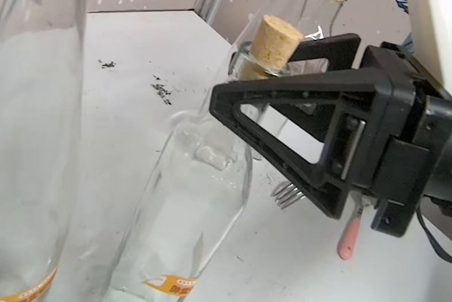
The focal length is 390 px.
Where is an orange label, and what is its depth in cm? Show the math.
Position in the image: (171, 287)
Endpoints: (145, 280), (191, 289)
Span in the image = sqrt((191 - 145)^2 + (289 - 280)^2) = 47 px
Actual span: about 3.2 cm
Depth = focal length * actual span / span in the image = 390 * 3.2 / 47 = 26.6 cm
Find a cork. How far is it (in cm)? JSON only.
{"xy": [272, 47], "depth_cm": 18.8}
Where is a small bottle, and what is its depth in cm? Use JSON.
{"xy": [175, 220], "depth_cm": 22.4}
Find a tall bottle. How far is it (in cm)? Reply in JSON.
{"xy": [13, 125], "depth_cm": 16.8}
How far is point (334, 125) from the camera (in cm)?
17.5
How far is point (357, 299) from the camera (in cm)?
46.1
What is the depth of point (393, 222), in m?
0.176
